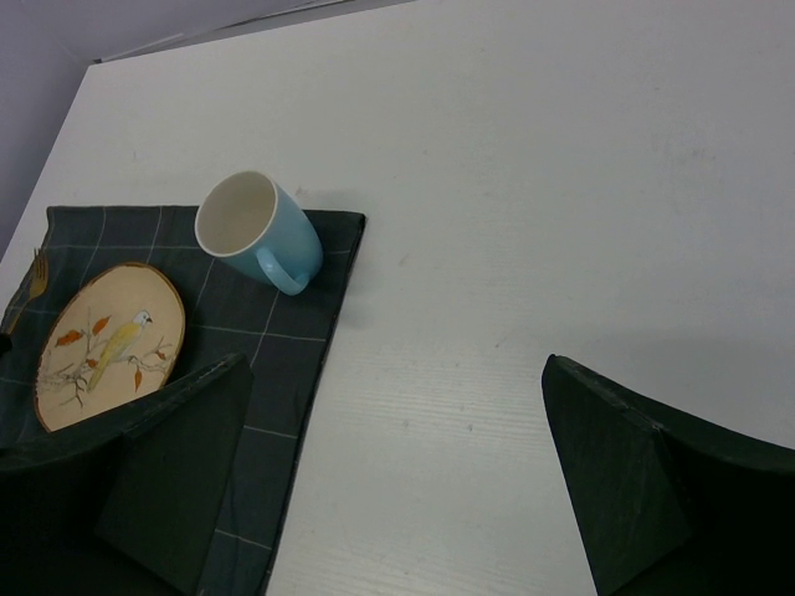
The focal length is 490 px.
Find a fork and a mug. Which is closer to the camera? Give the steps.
Fork: at (40, 276), depth ~ 62.2 cm
Mug: at (250, 224), depth ~ 44.2 cm
Comparison: 44.2 < 62.2
Closer: mug
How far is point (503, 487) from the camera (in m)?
0.35
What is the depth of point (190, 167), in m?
0.60
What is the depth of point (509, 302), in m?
0.40
